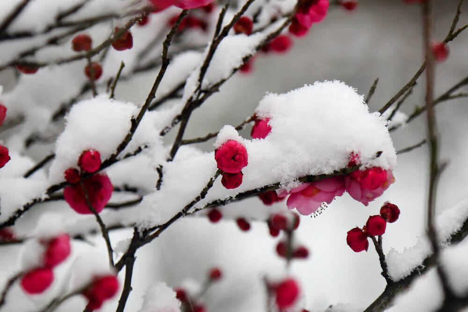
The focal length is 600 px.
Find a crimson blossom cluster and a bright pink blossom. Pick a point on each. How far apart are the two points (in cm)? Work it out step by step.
Crimson blossom cluster: at (372, 228), depth ≈ 25.1 cm
Bright pink blossom: at (314, 194), depth ≈ 24.2 cm
Gap in the image plane ≈ 2.9 cm
Depth gap = 25.1 - 24.2 = 0.9 cm
Straight-line distance = sqrt(gap in the image plane^2 + depth gap^2) = sqrt(2.9^2 + 0.9^2) = 3.0 cm
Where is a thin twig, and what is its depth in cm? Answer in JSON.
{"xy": [154, 85], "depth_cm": 24.5}
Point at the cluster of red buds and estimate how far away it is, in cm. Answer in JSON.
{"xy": [87, 185], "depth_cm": 26.5}
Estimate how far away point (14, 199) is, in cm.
27.9
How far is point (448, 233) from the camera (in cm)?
25.0
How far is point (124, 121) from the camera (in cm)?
28.1
